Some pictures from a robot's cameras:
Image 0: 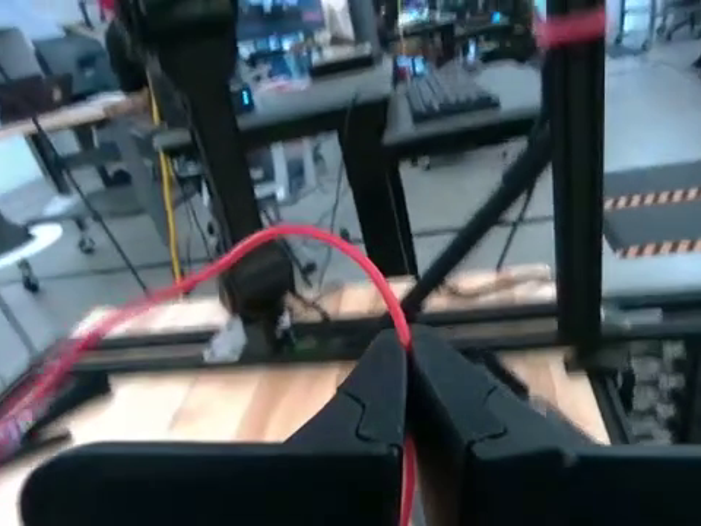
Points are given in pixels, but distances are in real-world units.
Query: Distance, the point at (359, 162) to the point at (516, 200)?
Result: Around 50.2 centimeters
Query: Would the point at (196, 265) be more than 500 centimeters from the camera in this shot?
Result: Nope
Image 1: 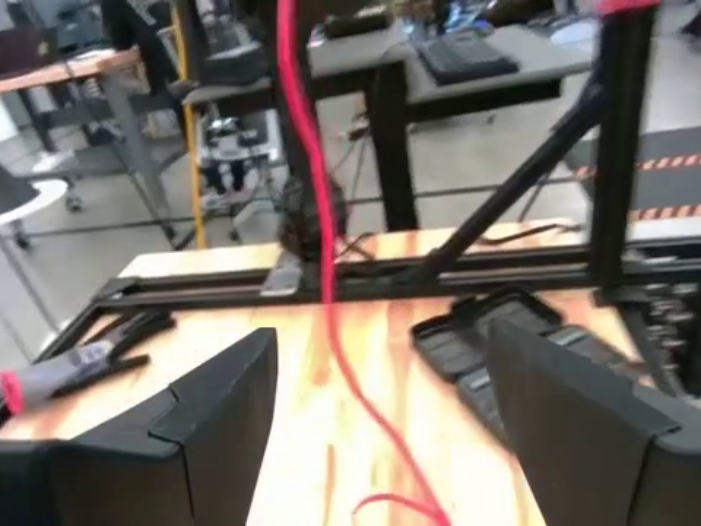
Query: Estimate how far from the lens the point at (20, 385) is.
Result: Around 55.2 centimeters
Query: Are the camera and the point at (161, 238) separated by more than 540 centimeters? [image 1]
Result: Nope
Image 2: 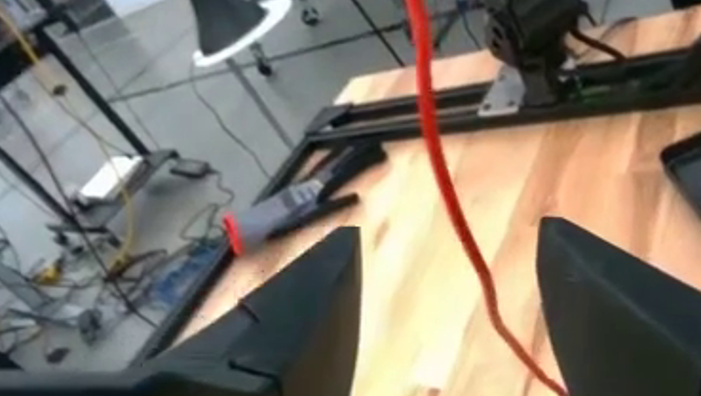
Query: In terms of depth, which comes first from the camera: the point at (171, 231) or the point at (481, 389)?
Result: The point at (481, 389)
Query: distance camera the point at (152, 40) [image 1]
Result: Around 238.6 centimeters
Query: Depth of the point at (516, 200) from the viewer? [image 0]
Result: Around 44.3 centimeters
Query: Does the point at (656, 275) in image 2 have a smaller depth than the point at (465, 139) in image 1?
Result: Yep
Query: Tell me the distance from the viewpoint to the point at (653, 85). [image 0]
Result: Around 427.2 centimeters
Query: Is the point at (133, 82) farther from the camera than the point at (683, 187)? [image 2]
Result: Yep
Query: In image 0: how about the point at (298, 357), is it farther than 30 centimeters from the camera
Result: Yep
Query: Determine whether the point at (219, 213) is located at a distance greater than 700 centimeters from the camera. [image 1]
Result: Nope
